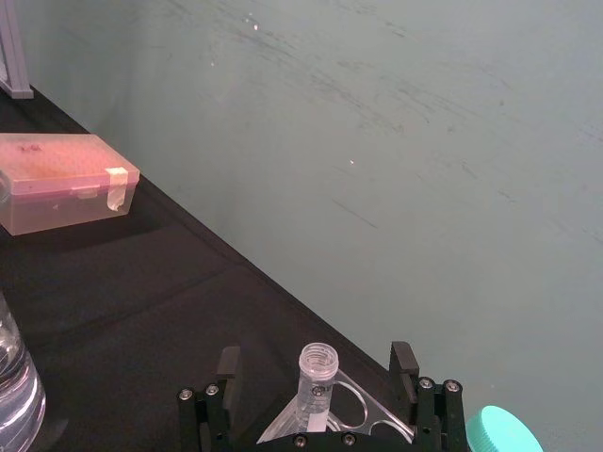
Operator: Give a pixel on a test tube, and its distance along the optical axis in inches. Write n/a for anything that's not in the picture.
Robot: (318,384), 7 in
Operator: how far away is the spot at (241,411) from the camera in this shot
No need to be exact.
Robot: 11 in.
